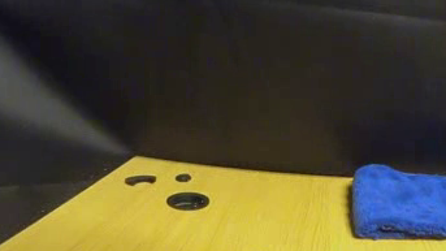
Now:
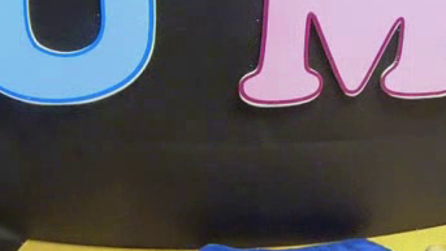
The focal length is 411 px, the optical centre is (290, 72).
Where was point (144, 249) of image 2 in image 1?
[284, 172]
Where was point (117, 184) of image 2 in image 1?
[284, 65]
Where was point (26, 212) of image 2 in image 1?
[147, 117]
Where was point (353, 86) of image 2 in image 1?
out of view
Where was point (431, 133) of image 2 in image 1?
out of view
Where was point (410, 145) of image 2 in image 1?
out of view
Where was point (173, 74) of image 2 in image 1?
out of view
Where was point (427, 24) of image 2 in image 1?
out of view
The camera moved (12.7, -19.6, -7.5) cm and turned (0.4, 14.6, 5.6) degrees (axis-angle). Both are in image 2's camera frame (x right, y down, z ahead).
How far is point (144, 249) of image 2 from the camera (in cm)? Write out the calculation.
Same point in image 1: (284, 172)
Lens distortion: too large to triangulate
Depth ≈ 66.4 cm
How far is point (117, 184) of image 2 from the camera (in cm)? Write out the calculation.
Same point in image 1: (284, 65)
Lens distortion: too large to triangulate
Depth ≈ 57.8 cm
